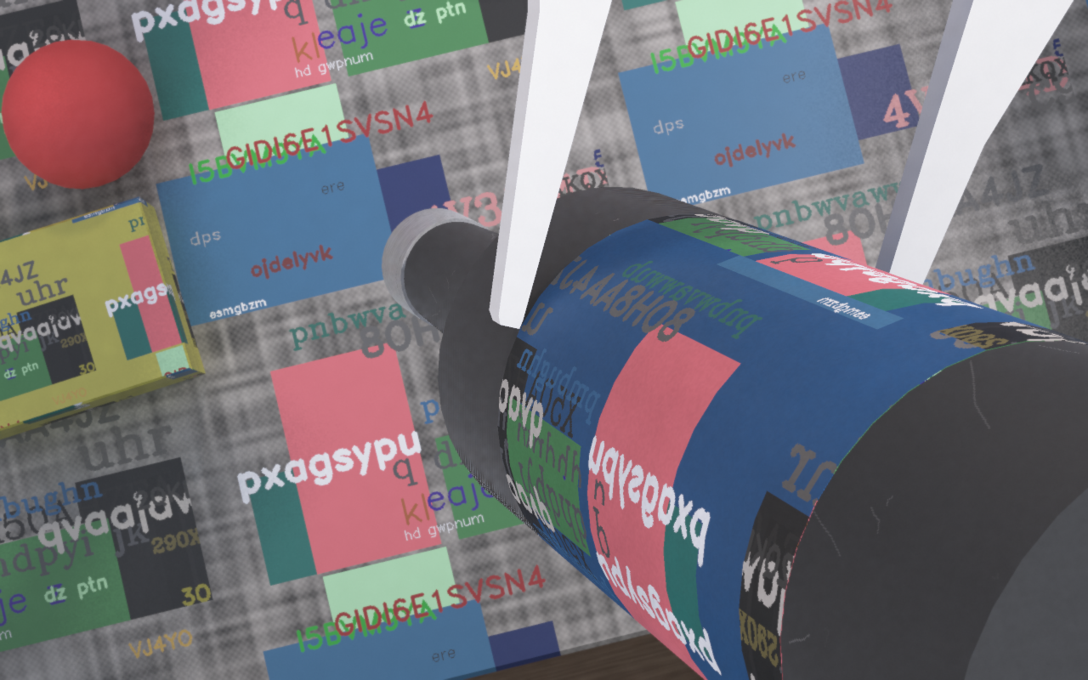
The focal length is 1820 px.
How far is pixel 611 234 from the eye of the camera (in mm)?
348

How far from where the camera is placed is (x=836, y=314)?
0.912ft

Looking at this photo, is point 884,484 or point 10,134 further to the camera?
point 10,134

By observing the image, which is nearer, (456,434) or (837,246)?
(456,434)

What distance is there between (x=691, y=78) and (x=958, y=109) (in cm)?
36.4

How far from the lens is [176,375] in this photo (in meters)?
0.691

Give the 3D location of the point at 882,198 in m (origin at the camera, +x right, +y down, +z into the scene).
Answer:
(0.135, -0.056, 0.723)

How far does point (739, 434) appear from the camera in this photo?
269mm

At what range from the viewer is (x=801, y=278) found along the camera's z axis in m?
0.297

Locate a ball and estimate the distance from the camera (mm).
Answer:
[77, 114], 669 mm

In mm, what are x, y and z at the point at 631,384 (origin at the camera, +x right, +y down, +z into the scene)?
(14, 7, 301)

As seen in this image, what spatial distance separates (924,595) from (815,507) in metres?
0.028

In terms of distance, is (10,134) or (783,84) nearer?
(10,134)

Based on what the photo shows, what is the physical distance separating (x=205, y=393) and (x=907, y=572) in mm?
523

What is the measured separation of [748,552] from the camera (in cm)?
25.7

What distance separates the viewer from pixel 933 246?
14.71 inches

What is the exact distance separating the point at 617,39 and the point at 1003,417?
514mm

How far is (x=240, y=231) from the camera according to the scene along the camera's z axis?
28.41 inches
